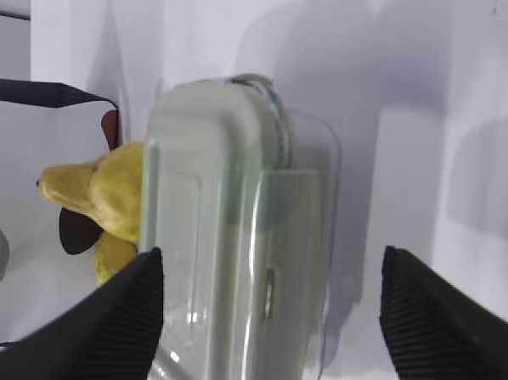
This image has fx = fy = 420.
Distance the end effector must still advance to come level with the box at 230,246? [cm] Reply in plain English.
Estimated 2.5cm.

